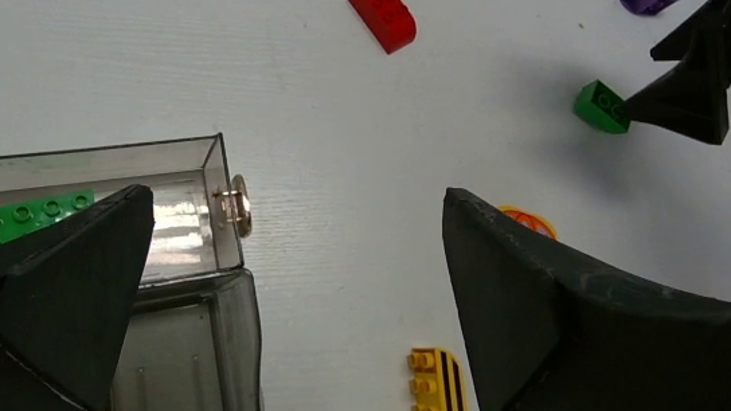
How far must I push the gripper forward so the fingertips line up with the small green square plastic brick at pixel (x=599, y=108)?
Around 9.9 in to go.
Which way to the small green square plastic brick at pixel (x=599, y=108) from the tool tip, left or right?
Right for the small green square plastic brick at pixel (x=599, y=108).
